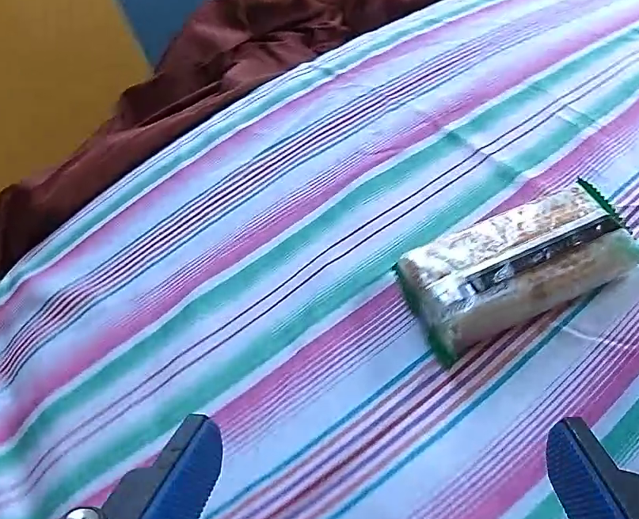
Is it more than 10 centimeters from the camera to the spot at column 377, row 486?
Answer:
Yes
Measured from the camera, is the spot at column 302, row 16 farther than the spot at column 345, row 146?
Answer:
Yes
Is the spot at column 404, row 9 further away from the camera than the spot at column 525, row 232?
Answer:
Yes
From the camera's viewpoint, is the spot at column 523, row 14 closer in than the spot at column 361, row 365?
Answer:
No
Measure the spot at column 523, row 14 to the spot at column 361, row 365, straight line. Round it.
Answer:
Straight line: 35 centimeters.
